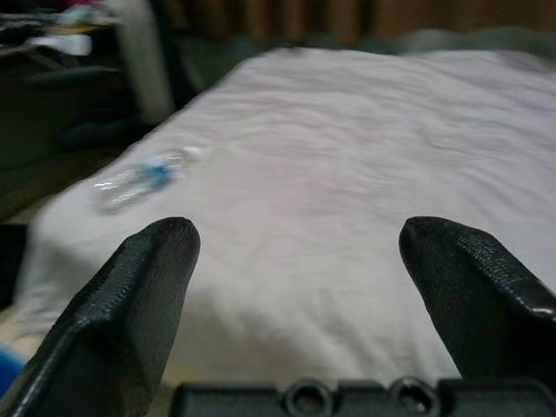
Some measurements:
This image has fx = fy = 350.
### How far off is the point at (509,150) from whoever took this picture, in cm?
62.5 cm.

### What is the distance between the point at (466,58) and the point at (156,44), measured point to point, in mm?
Estimated: 813 mm.

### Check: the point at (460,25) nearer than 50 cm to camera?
Nope.

